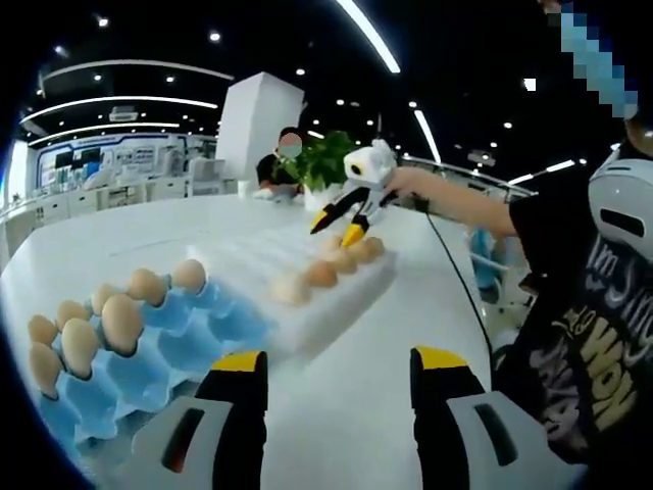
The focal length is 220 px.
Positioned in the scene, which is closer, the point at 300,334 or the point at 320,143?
the point at 300,334

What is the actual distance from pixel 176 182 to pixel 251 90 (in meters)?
1.950

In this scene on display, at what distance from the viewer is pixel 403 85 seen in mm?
2781

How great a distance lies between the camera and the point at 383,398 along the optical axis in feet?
0.476

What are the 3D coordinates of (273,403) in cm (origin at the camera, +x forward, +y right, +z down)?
(12.7, -4.5, 11.4)

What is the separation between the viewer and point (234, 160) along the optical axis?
9.827 ft

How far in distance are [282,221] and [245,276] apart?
0.435 m

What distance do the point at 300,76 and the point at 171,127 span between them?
4054 mm

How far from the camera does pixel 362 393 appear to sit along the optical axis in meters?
0.150

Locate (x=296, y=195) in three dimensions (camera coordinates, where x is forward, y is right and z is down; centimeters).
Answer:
(103.9, -18.6, -27.2)

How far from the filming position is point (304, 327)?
0.180m

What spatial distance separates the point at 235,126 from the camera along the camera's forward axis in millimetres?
2895

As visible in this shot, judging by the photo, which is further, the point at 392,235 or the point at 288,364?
the point at 392,235

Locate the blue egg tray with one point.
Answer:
[153, 353]

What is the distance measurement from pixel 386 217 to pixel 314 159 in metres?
0.491

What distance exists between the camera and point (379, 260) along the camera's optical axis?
351 mm

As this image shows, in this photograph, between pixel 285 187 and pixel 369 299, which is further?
pixel 285 187

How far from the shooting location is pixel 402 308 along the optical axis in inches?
11.19

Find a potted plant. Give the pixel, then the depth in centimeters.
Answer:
(327, 163), 72.2 centimeters

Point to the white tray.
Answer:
(266, 255)

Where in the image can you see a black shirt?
(582, 338)
